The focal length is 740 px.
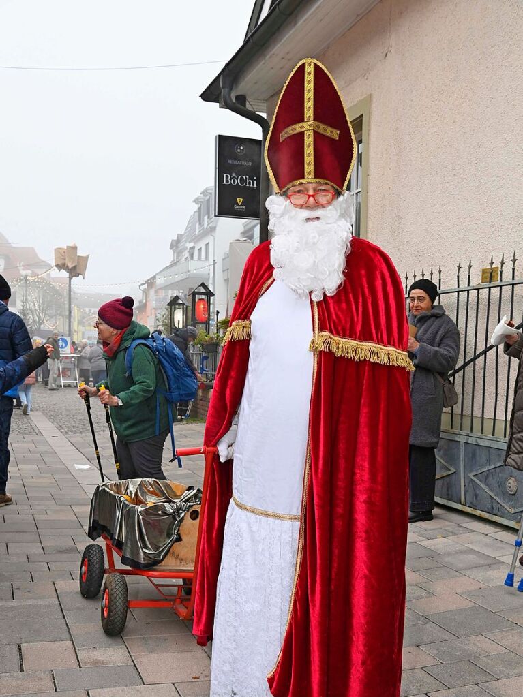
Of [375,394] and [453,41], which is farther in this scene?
[453,41]

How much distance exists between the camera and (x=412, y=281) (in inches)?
287

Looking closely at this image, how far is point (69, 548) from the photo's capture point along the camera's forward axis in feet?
17.0

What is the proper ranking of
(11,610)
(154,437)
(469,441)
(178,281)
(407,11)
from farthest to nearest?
1. (178,281)
2. (407,11)
3. (469,441)
4. (154,437)
5. (11,610)

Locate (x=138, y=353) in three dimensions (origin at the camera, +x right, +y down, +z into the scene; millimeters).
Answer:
(-804, 36, 4793)

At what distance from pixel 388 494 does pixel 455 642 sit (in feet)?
5.05

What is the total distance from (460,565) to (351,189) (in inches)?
206

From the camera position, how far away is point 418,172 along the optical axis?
722 centimetres

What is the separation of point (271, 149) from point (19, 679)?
96.8 inches

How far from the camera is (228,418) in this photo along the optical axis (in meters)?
2.82

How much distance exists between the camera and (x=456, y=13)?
22.0 feet

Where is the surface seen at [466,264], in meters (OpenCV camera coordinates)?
(1.80, -0.74, 6.48)

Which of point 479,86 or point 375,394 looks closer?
point 375,394

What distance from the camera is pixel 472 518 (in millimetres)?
6031

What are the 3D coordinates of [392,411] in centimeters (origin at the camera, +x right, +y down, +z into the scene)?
(45, 22, 255)

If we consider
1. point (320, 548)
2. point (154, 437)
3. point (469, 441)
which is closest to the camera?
point (320, 548)

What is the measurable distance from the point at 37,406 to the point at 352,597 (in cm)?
1596

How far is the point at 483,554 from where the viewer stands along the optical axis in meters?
5.09

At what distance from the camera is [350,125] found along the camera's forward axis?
2.83 m

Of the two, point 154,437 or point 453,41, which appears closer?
point 154,437

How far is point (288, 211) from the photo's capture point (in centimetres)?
275

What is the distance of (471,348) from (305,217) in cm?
405

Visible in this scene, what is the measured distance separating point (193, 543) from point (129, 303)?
5.87ft
